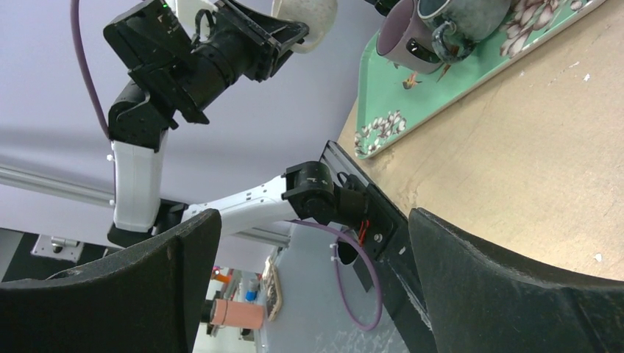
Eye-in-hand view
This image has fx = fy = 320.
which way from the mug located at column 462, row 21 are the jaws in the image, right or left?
left

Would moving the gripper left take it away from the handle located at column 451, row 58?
Yes.

